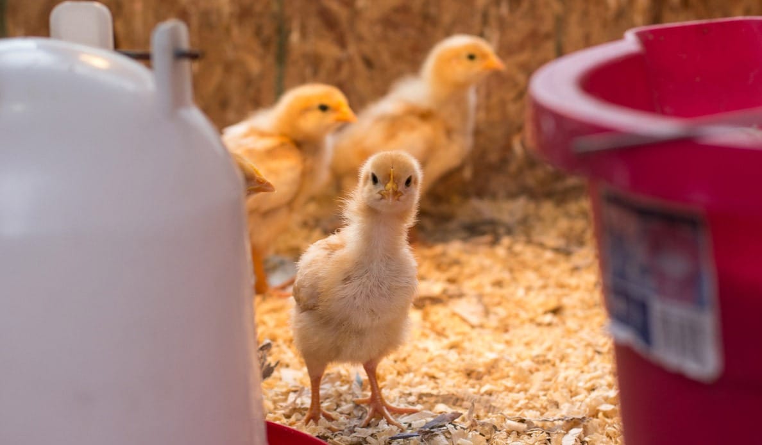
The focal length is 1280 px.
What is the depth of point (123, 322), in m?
0.427
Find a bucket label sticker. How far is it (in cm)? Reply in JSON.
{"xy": [660, 285], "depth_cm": 39.1}
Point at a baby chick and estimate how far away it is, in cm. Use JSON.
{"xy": [361, 282], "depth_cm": 57.6}
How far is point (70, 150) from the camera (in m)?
0.420
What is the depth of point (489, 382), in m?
0.655
